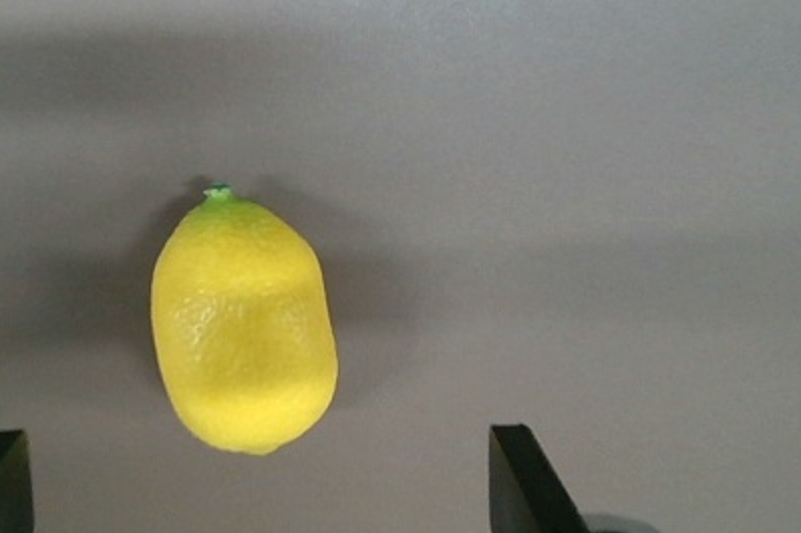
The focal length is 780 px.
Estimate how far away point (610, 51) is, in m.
0.28
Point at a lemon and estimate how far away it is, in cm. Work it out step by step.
Position in the image: (242, 336)
Edges: (215, 185), (265, 452)
Span in pixels = √((265 − 215)² + (452 − 185)²) = 272 px
Real span ≈ 9.1 cm
Distance = focal length × real span ÷ span in pixels = 780 × 9.1 ÷ 272 = 26.1 cm
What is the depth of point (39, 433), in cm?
30.8
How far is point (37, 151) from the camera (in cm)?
28.3
